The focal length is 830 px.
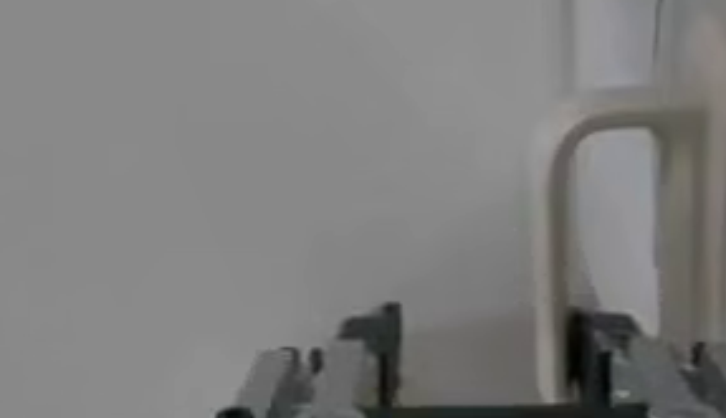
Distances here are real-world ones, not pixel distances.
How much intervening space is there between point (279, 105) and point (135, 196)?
0.444ft

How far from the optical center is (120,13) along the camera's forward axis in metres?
0.598

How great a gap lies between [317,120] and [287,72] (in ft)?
0.136

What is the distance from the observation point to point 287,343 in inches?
27.11

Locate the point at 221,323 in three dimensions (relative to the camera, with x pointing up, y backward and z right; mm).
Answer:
(-89, -688, -111)

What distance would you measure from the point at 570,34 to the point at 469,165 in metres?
0.122

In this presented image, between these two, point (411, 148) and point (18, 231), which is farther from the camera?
point (18, 231)

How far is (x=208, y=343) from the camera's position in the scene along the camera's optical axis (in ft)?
2.284

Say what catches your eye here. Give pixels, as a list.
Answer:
- handle (555,221)

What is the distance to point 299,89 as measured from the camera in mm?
606

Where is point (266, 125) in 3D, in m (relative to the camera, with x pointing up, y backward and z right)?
(0.062, -0.619, -0.069)

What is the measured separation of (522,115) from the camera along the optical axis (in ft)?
1.955

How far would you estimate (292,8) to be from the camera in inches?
23.01

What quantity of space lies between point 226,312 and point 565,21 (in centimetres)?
34.8

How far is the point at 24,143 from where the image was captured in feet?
2.115

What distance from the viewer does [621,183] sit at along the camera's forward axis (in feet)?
1.500

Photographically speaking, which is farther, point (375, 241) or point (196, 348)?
point (196, 348)
